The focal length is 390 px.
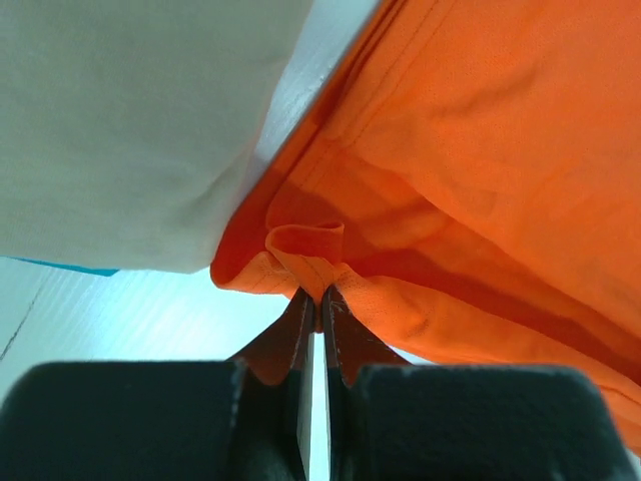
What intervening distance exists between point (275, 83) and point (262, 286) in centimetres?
9.1

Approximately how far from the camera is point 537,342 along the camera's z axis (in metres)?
0.215

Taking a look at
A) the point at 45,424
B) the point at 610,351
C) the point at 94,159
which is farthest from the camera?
the point at 610,351

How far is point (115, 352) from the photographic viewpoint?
21.1 cm

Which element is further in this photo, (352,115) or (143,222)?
(352,115)

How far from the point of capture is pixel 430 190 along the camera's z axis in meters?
0.188

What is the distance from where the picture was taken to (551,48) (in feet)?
0.552

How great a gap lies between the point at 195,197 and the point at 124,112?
3.6 centimetres

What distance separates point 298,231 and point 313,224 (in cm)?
1.2

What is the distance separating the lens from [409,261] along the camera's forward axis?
0.684ft

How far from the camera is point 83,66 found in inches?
4.12

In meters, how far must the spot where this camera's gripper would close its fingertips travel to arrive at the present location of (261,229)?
0.051

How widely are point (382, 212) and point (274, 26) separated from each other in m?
0.101

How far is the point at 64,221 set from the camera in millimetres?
127

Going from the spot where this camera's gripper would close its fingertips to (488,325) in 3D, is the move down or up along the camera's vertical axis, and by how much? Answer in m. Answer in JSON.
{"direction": "down", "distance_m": 0.023}

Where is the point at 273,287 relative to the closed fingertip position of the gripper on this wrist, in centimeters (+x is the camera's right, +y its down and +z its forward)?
(-2.1, 0.2, 3.5)

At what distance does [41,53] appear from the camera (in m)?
0.101

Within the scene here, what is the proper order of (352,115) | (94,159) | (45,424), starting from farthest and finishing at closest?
(352,115)
(94,159)
(45,424)

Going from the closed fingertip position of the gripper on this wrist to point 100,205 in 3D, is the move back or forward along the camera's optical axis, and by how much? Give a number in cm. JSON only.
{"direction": "back", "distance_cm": 2.2}

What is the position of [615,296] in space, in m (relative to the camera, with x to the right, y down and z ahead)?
(0.188, 0.032, 0.249)

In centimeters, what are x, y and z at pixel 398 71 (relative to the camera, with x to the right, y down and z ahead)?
(3.0, -7.0, 15.7)

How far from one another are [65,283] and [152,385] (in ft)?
0.608

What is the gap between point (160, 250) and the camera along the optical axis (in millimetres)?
151

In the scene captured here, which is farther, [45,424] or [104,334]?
[104,334]

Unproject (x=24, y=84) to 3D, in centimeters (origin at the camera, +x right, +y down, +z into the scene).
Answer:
(-7.9, -4.3, 10.2)

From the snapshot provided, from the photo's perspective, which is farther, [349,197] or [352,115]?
[349,197]

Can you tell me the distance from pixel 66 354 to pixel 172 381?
21.6 centimetres
